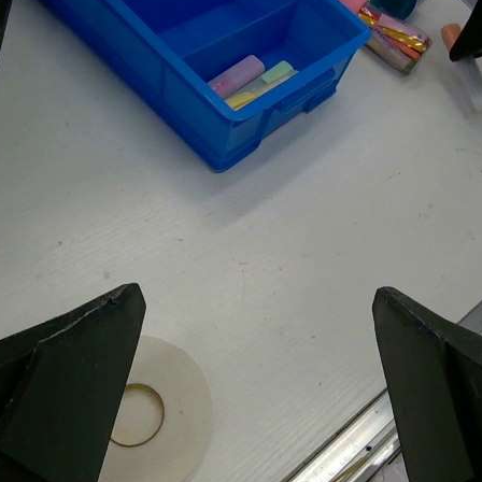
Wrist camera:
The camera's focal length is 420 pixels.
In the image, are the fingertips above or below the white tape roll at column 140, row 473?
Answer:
Above
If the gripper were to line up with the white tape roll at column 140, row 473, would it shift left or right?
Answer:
Left!
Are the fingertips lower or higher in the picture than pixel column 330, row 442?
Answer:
Higher
